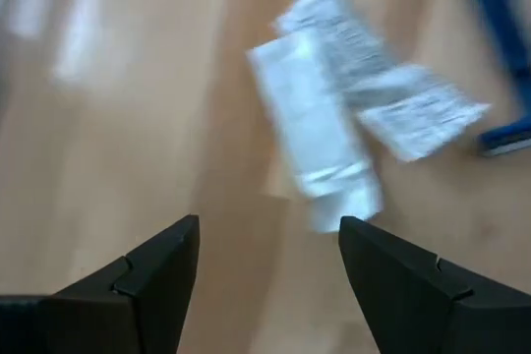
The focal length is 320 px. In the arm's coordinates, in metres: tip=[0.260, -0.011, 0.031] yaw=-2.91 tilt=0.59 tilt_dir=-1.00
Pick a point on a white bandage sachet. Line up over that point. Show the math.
White bandage sachet: at (328, 158)
Where the gripper would land: (277, 237)
Offset right in the image ≈ 0.023 m
Offset up in the image ≈ 0.031 m
Image right, in the arm's axes = (cos(yaw), sin(yaw)) = (cos(-2.91), sin(-2.91)) = (-0.973, -0.230)
Image up, in the arm's axes = (-sin(yaw), cos(yaw)) = (0.230, -0.973)
Move = offset right * image right + offset up * image up = 0.023 * (-0.973, -0.230) + 0.031 * (0.230, -0.973) = (-0.015, -0.035) m
Target = tip + move = (0.260, -0.011) + (-0.015, -0.035) = (0.245, -0.046) m
Length of the move = sqrt((-0.015)^2 + (-0.035)^2) = 0.038 m
Lined up to begin with (within 0.02 m)? 0.038 >= 0.02, so no
